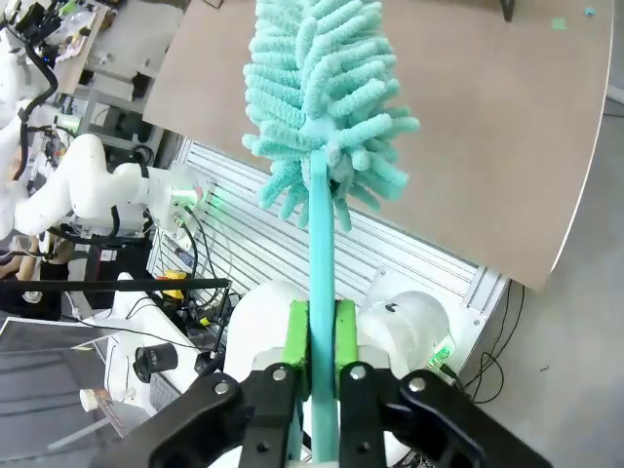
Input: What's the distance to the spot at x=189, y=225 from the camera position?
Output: 1046 mm
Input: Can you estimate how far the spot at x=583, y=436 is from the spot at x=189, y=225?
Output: 1671 mm
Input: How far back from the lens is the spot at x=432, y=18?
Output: 532 mm
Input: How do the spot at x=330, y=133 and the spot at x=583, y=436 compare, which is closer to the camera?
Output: the spot at x=330, y=133
